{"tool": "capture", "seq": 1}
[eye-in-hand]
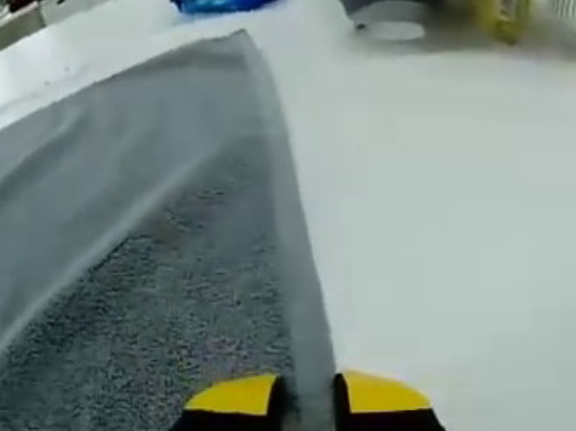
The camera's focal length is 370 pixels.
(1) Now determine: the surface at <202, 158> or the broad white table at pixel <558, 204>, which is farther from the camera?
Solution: the surface at <202, 158>
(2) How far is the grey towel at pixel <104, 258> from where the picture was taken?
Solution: approximately 6.8 in
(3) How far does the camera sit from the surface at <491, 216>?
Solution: approximately 6.3 in
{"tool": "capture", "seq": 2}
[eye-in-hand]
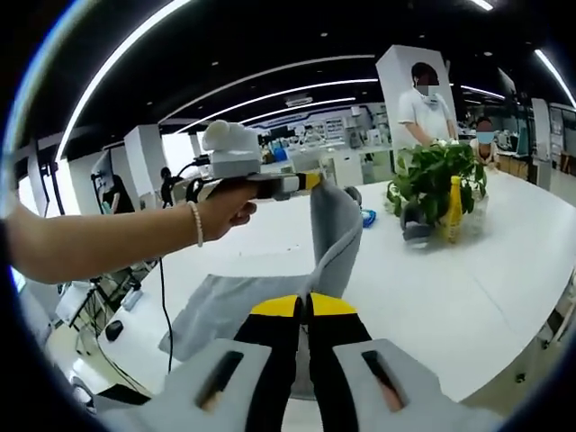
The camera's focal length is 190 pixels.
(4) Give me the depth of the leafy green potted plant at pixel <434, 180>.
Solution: approximately 17.4 in
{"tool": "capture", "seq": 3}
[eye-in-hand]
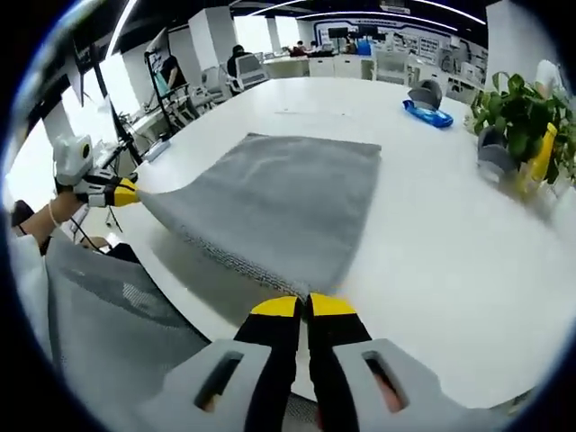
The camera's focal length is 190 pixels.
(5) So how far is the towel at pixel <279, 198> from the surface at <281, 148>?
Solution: approximately 6.0 in
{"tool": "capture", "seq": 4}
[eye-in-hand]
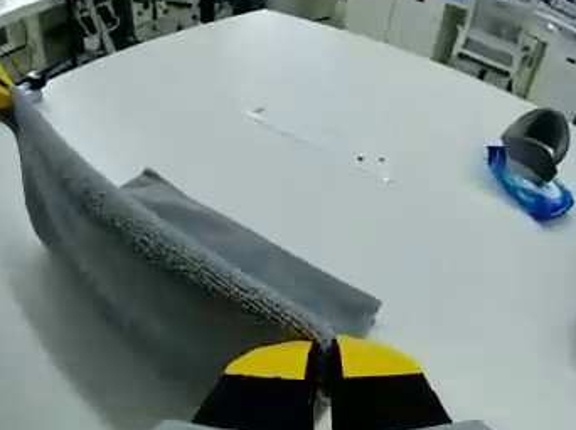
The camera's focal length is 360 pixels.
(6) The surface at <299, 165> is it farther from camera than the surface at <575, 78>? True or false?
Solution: false
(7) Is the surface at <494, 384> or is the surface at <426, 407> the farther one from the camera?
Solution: the surface at <494, 384>
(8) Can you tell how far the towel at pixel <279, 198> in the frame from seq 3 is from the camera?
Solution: approximately 11.5 in
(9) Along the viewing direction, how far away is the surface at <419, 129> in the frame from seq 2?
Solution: approximately 46.0 in
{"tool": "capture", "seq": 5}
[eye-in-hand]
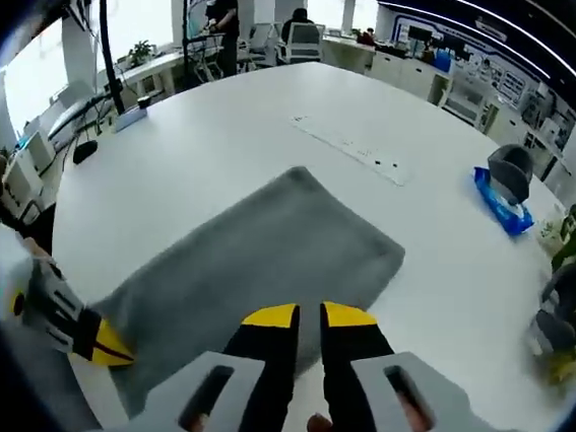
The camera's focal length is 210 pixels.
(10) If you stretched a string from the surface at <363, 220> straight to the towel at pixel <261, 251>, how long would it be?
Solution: approximately 5.1 in
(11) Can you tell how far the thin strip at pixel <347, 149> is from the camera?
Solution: approximately 14.2 in
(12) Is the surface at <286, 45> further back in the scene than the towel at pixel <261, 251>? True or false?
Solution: true
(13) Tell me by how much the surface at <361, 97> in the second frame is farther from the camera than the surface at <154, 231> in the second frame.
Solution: approximately 209.5 in
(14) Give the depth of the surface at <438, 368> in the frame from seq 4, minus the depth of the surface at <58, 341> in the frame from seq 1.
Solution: 6.1 in
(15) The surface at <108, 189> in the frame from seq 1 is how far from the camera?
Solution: approximately 8.3 in
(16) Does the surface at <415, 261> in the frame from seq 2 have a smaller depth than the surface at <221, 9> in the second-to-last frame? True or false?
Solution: true
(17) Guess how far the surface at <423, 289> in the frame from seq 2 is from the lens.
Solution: approximately 13.9 in
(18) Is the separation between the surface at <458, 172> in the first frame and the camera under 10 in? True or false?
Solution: true
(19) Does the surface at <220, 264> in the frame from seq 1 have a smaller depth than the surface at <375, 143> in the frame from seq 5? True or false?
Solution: true
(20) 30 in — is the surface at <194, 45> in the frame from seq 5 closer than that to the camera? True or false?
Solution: false
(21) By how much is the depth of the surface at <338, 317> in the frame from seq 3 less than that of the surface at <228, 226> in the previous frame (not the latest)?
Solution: 12.6 in
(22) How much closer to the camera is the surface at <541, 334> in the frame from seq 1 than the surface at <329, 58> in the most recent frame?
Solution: 98.5 in
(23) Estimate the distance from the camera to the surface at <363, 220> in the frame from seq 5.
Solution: approximately 10.1 in
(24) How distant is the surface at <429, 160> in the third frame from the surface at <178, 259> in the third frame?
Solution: approximately 20.1 in
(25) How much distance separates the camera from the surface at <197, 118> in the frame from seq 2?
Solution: approximately 192.8 in
